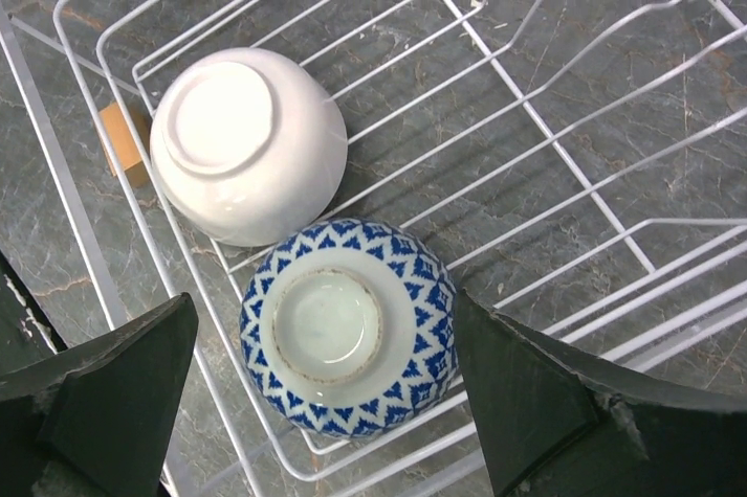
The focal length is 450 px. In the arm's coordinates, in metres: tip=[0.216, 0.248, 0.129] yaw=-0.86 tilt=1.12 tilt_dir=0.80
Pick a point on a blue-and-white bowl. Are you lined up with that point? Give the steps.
Blue-and-white bowl: pixel (347, 313)
Going straight down, the gripper lands at: (342, 313)
Error right in the picture ≈ 0.003 m
Error up in the picture ≈ 0.000 m
Picture right, in the arm's axes = (cos(yaw), sin(yaw)) = (cos(-0.86), sin(-0.86)) = (0.652, -0.758)
Picture up, in the arm's axes = (-sin(yaw), cos(yaw)) = (0.758, 0.652)
Move = error right · picture right + error up · picture up = 0.003 · (0.652, -0.758) + 0.000 · (0.758, 0.652) = (0.002, -0.002) m
Target = tip + move = (0.216, 0.248) + (0.002, -0.002) = (0.218, 0.246) m
Length of the move = √(0.002² + (-0.002)²) = 0.003 m
Lined up (within 0.02 m)? 0.003 < 0.02, so yes
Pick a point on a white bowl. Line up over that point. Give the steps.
White bowl: pixel (247, 130)
Going straight down, the gripper lands at: (342, 313)
Error right in the picture ≈ -0.044 m
Error up in the picture ≈ 0.088 m
Picture right, in the arm's axes = (cos(yaw), sin(yaw)) = (cos(-0.86), sin(-0.86)) = (0.652, -0.758)
Picture up, in the arm's axes = (-sin(yaw), cos(yaw)) = (0.758, 0.652)
Move = error right · picture right + error up · picture up = -0.044 · (0.652, -0.758) + 0.088 · (0.758, 0.652) = (0.038, 0.091) m
Target = tip + move = (0.216, 0.248) + (0.038, 0.091) = (0.254, 0.339) m
Length of the move = √(0.038² + 0.091²) = 0.099 m
Lined up before the move (within 0.02 m)? 0.099 ≥ 0.02, so no
